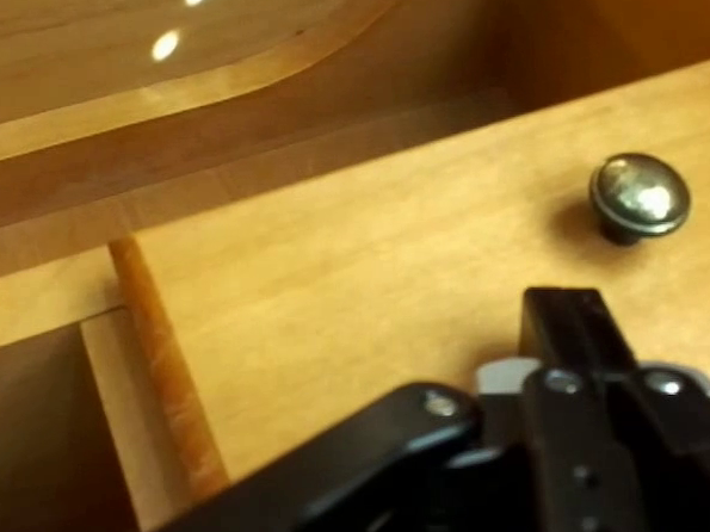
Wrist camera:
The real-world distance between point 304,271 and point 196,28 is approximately 20.4 centimeters.
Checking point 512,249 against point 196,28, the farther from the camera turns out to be point 196,28.
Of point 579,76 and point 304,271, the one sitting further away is point 579,76.
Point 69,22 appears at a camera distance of 33.1 centimeters.
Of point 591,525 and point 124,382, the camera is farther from point 124,382.
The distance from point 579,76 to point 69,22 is 20.8 centimeters.
